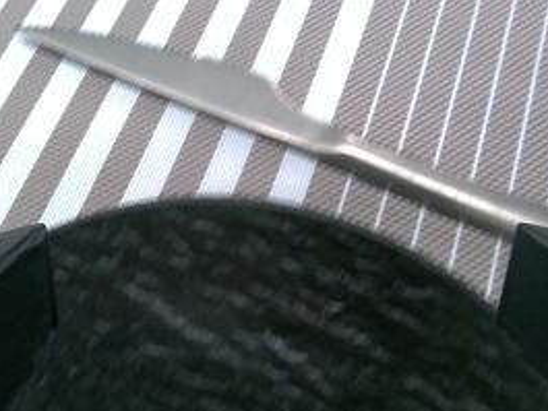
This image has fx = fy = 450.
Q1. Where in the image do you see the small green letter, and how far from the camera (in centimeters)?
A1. not in the image

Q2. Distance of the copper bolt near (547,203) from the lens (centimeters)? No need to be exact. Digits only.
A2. copper bolt not found

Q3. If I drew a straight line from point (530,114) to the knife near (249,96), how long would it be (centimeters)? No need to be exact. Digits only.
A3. 10

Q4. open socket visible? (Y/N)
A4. N

